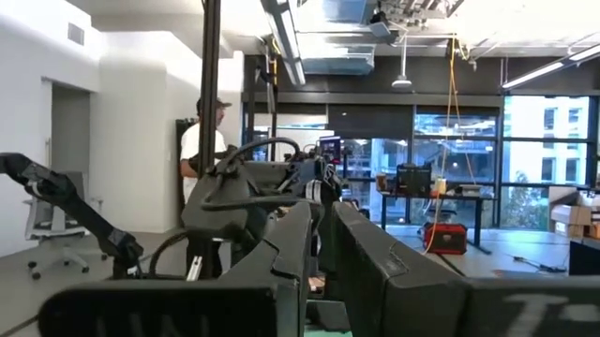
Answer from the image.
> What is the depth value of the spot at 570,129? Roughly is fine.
470 cm
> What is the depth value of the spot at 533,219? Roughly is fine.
477 cm
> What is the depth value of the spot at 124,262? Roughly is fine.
87 cm
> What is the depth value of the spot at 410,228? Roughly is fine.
474 cm
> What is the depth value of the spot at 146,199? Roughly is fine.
441 cm
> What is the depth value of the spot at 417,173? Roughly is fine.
432 cm
